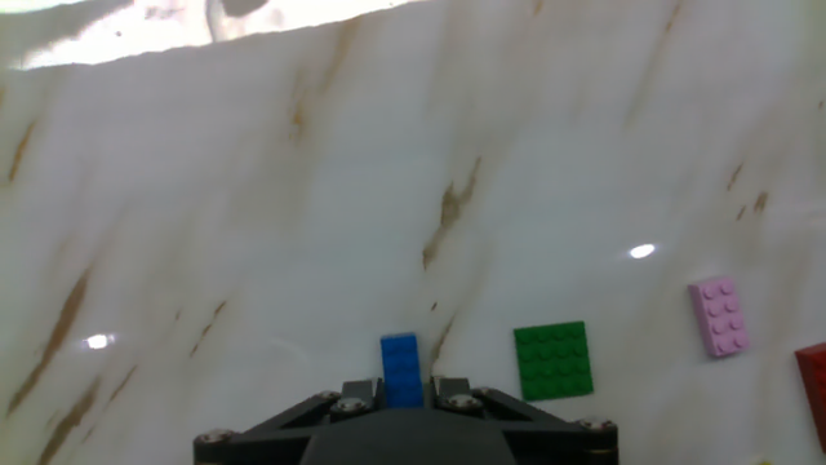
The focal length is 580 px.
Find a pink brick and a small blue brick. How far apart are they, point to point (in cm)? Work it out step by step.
Pink brick: pixel (719, 317), depth ≈ 26.0 cm
Small blue brick: pixel (402, 368), depth ≈ 25.3 cm
Offset across the image ≈ 14.2 cm
Depth offset = 26.0 − 25.3 = 0.7 cm
Total distance = √(offset across the image² + depth offset²) = √(14.2² + 0.7²) = 14.2 cm
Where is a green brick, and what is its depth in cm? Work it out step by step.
Pixel: (555, 359)
Opposite edges: (548, 324), (558, 399)
Size in the image = √((558 − 548)² + (399 − 324)²) = 76 px
True size ≈ 3.3 cm
Depth = focal length × true size / size in the image = 580 × 3.3 / 76 = 25.2 cm
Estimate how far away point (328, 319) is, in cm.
26.3
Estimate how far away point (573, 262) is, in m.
0.268
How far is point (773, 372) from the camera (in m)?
0.269
